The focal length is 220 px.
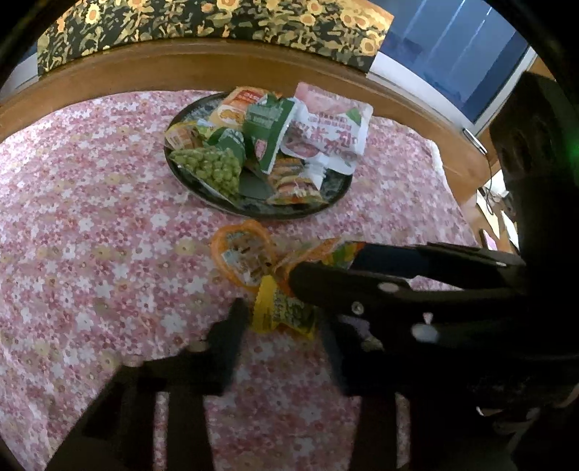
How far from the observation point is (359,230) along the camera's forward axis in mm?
188

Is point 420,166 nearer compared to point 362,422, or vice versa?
point 362,422

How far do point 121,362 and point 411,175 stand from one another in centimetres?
38.2

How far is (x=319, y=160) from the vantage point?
0.176 meters

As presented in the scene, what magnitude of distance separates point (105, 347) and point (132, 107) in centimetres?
24.0

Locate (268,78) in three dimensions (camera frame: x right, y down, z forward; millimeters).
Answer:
(-14, -200, 211)

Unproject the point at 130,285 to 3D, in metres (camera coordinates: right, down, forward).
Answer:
(-0.092, 0.025, 0.112)

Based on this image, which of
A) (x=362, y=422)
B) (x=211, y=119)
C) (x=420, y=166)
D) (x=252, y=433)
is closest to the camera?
(x=362, y=422)

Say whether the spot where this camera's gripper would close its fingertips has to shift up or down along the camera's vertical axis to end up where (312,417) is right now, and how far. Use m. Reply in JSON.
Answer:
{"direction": "down", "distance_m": 0.072}

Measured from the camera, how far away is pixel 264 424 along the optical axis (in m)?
0.097

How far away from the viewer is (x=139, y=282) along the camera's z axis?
0.116 meters

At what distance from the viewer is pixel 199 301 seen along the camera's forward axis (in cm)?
12.3

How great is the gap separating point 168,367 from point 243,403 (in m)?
0.058

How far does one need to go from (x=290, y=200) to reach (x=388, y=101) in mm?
267

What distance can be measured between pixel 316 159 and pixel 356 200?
0.199 feet

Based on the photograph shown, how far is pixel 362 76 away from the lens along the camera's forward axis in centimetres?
23.6

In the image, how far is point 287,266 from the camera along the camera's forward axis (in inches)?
4.77

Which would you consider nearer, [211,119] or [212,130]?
[212,130]

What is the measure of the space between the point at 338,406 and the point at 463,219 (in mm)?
341

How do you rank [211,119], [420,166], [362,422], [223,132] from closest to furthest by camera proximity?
1. [362,422]
2. [223,132]
3. [211,119]
4. [420,166]

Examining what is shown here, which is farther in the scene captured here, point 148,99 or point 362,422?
point 148,99

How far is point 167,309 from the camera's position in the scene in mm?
114

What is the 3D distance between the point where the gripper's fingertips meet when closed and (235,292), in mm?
28

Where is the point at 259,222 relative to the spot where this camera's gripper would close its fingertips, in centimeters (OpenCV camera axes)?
(-1.5, -5.2, 3.0)

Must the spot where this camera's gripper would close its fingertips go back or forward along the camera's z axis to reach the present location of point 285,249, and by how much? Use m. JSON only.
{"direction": "forward", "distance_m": 0.026}

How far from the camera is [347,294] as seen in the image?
0.085 metres

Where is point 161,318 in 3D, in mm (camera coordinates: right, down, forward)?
(-69, 42, 111)
